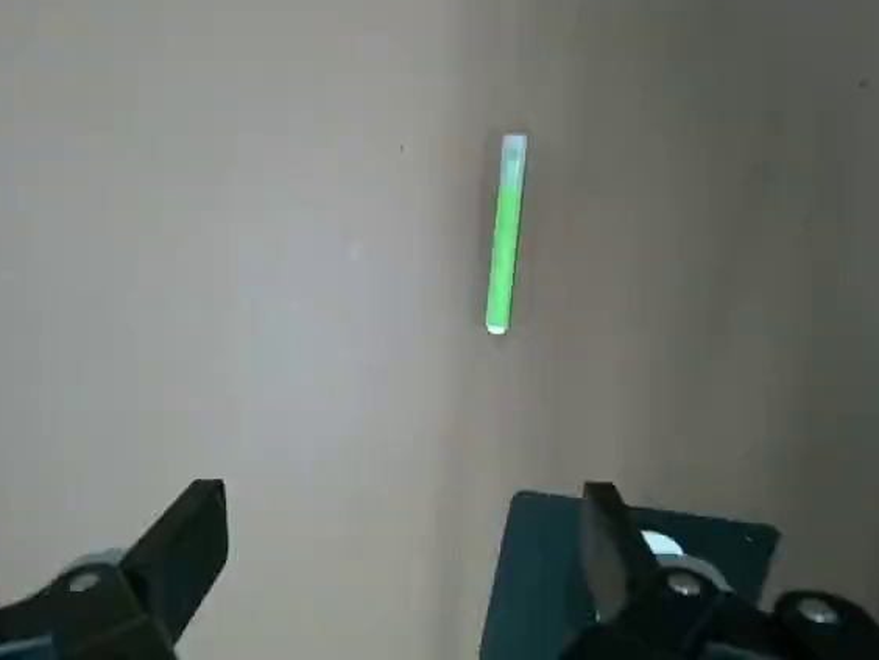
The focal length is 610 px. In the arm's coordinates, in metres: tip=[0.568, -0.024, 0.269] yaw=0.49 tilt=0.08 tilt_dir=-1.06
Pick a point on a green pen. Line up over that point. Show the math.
Green pen: at (507, 236)
Spot straight below the gripper: (434, 288)
Offset right in the picture: about 0.050 m
Offset up in the picture: about 0.036 m
Picture right, in the arm's axes = (cos(yaw), sin(yaw)) = (cos(0.49), sin(0.49)) = (0.882, 0.471)
Picture up, in the arm's axes = (-sin(yaw), cos(yaw)) = (-0.471, 0.882)
Move = offset right * picture right + offset up * picture up = 0.050 * (0.882, 0.471) + 0.036 * (-0.471, 0.882) = (0.027, 0.055) m
Goal = tip + move = (0.568, -0.024) + (0.027, 0.055) = (0.595, 0.031) m
Length of the move = sqrt(0.027^2 + 0.055^2) = 0.061 m
Lined up to begin with (within 0.02 m)? 0.061 >= 0.02, so no
